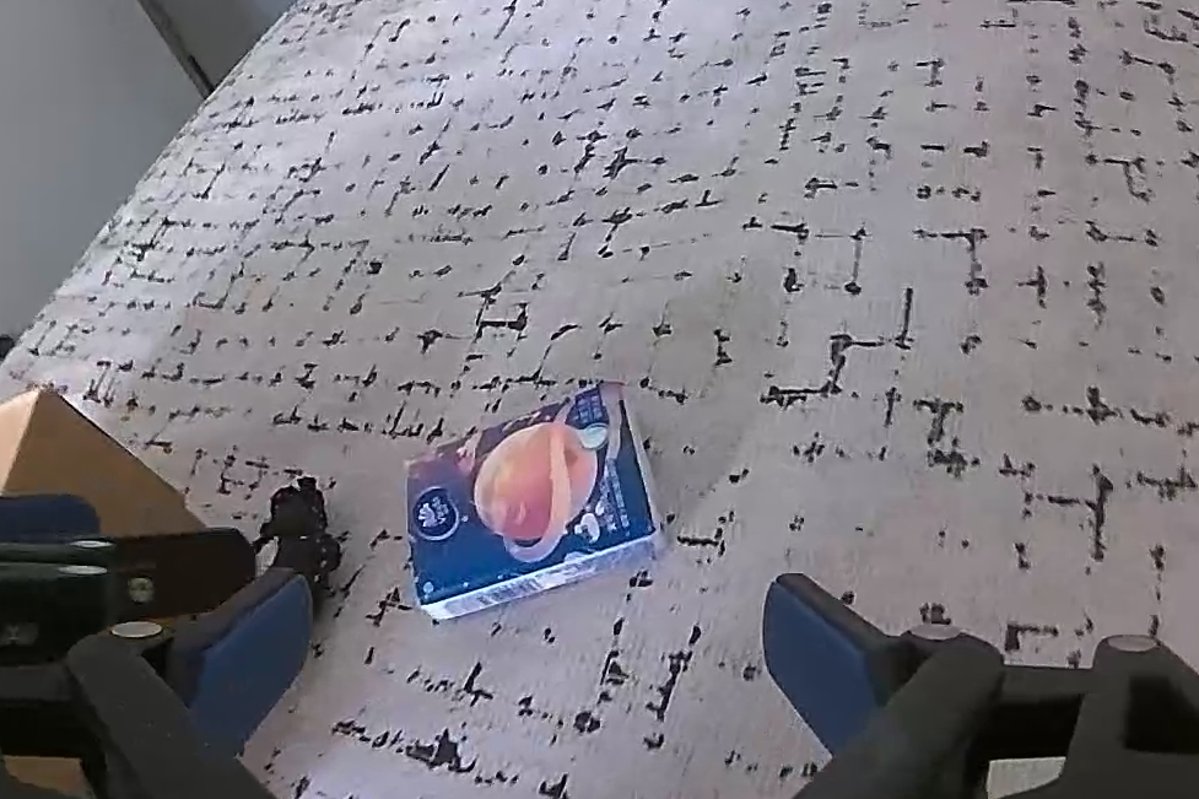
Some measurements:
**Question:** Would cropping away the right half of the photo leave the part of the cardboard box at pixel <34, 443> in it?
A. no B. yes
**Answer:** B

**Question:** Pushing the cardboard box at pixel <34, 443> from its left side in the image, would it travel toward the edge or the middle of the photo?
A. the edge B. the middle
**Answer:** B

